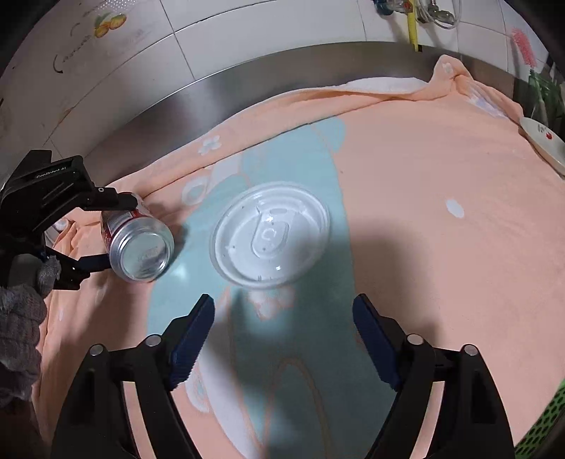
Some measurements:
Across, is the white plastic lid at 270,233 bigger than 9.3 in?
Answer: No.
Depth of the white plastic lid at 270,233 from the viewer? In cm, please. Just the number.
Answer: 18.3
